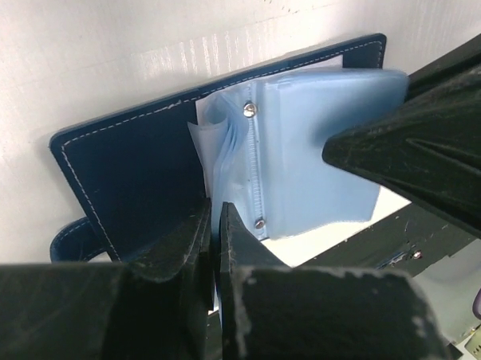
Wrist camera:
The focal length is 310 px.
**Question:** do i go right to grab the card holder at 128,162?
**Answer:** No.

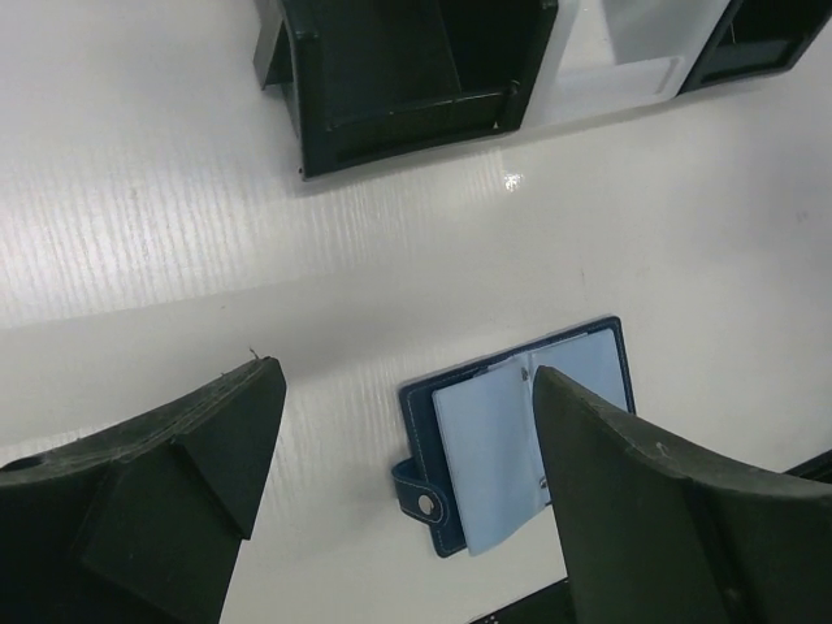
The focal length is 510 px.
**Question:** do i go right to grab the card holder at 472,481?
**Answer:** Yes.

